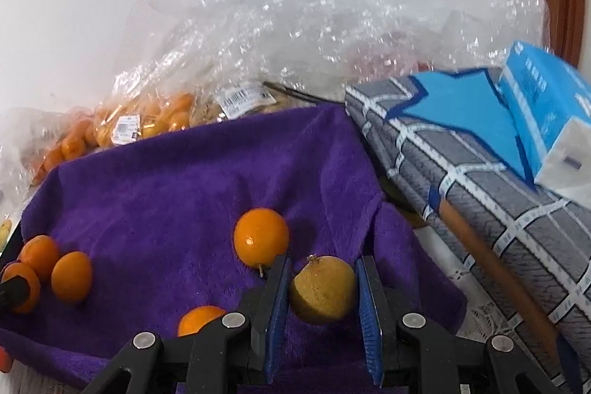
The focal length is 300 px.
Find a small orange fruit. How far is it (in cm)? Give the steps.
Pixel: (260, 236)
Edge pixels: (238, 255), (283, 218)
Apparent span = √((283 - 238)² + (255 - 218)²) = 58 px
Physical span ≈ 3.2 cm
Distance = focal length · physical span / apparent span = 300 · 3.2 / 58 = 16.6 cm
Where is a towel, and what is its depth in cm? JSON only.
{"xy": [153, 210], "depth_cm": 21.5}
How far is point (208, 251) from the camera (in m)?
0.177
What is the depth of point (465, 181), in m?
0.137
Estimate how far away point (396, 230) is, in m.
0.137
